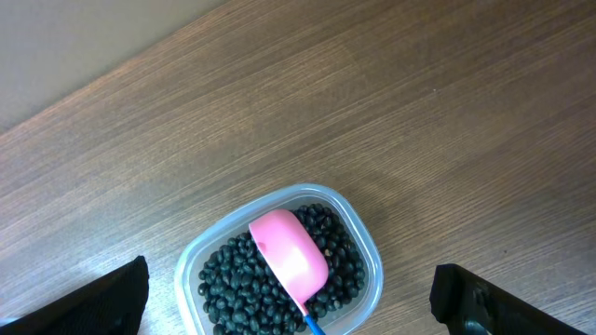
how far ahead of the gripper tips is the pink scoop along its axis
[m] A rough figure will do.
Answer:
0.10 metres
